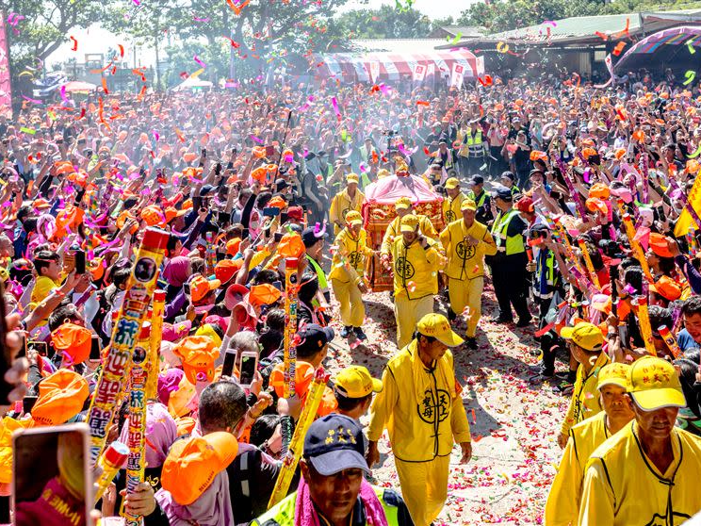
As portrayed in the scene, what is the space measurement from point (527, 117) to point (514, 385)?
15.9 m

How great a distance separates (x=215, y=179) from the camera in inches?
524

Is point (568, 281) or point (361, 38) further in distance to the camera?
point (361, 38)

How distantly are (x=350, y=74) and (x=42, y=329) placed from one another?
37135 millimetres

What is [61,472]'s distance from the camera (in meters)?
1.91

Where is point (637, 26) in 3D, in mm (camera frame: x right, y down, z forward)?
(11448, -9417, 33662)

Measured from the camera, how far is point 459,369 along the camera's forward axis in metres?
9.75

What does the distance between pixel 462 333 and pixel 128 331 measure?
821 cm

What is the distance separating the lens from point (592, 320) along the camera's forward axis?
6.98 metres

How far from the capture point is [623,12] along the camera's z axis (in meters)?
45.9

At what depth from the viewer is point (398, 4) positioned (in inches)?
843

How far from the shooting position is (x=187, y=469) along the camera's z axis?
137 inches

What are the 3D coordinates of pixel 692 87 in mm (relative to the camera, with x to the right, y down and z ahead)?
(13616, -7005, 33614)

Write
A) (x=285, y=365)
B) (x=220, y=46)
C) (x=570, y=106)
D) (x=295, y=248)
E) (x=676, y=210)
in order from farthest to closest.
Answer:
(x=220, y=46) → (x=570, y=106) → (x=676, y=210) → (x=295, y=248) → (x=285, y=365)

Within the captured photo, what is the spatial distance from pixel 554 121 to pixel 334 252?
551 inches

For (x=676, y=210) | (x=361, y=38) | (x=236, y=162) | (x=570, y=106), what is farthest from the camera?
(x=361, y=38)

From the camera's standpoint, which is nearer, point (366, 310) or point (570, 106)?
point (366, 310)

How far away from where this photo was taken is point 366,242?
12.0 meters

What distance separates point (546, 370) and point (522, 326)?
1.73 metres

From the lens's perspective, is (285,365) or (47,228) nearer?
(285,365)

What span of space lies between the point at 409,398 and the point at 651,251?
126 inches

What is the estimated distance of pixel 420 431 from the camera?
5.54 metres

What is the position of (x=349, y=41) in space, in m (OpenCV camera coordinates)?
(-0.08, -12.89, 49.16)
